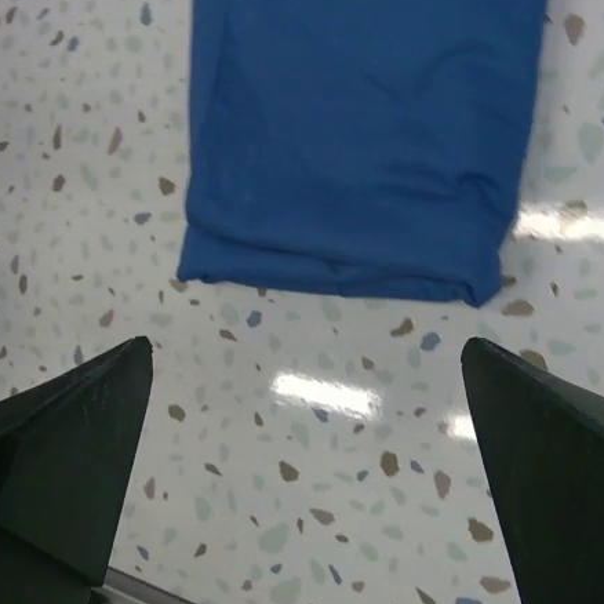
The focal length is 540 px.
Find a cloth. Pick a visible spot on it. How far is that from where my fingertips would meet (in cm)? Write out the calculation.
Where the fingertips would meet: at (306, 351), depth ≈ 14.9 cm
Cloth: at (363, 76), depth ≈ 36.8 cm
Forward = object depth - fingertip depth = 36.8 - 14.9 = 21.9 cm
Right of the fingertips ≈ 3.7 cm
Down from the fingertips ≈ -16.0 cm
Distance = √(forward² + right² + down²) = √(21.9² + 3.7² + (-16.0)²) = 27.4 cm
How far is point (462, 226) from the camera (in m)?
0.33
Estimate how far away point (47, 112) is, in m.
0.54
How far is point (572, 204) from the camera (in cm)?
35.7
